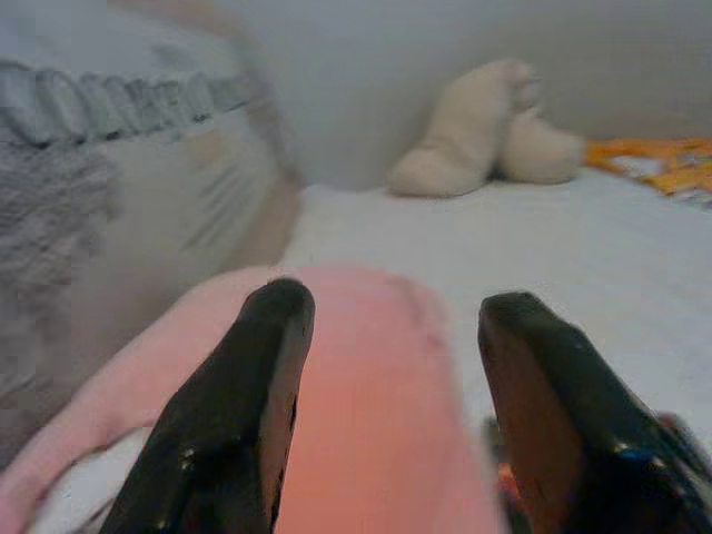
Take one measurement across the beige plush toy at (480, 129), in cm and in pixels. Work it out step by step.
Physical size: about 24.7 cm
Edges: (472, 72), (487, 179)
Apparent size = sqrt((487 - 472)^2 + (179 - 72)^2) = 108 px
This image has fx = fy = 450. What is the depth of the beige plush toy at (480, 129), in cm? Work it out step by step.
Depth = focal length * physical size / apparent size = 450 * 24.7 / 108 = 102.9 cm
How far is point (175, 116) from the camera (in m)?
0.527
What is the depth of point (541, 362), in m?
0.073
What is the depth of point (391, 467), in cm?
20.0
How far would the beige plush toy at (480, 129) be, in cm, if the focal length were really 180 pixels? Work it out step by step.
Depth = focal length * physical size / apparent size = 180 * 24.7 / 108 = 41.2 cm
